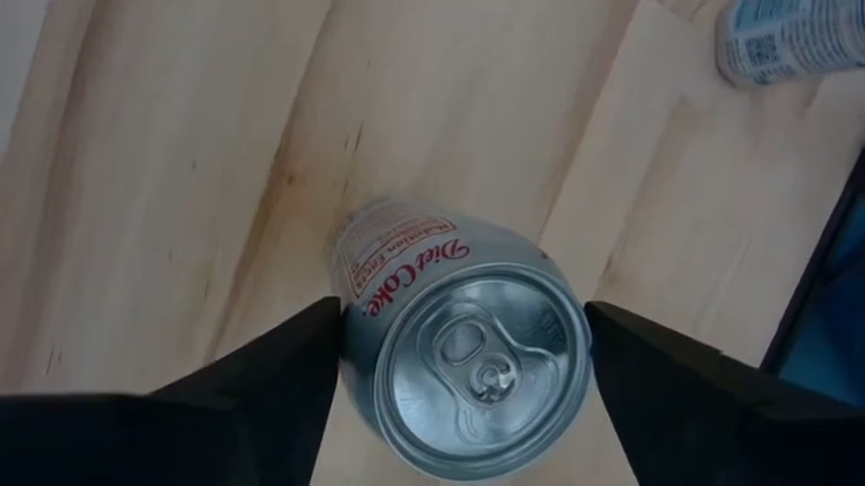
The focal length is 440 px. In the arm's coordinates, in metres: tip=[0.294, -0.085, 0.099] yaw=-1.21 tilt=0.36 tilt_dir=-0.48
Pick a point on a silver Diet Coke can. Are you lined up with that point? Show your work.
Silver Diet Coke can: at (473, 354)
Where the gripper would land: (475, 323)
Gap right in the picture ≈ -0.003 m
Gap up in the picture ≈ -0.005 m
Picture right, in the arm's axes = (cos(yaw), sin(yaw)) = (cos(-1.21), sin(-1.21)) = (0.353, -0.936)
Picture up, in the arm's axes = (-sin(yaw), cos(yaw)) = (0.936, 0.353)
Move = gap right × picture right + gap up × picture up = -0.003 × (0.353, -0.936) + (-0.005) × (0.936, 0.353) = (-0.006, 0.001) m
Target = tip + move = (0.294, -0.085) + (-0.006, 0.001) = (0.288, -0.084) m
Length of the move = √((-0.006)² + 0.001²) = 0.006 m
Lined up (within 0.02 m)? 0.006 < 0.02, so yes
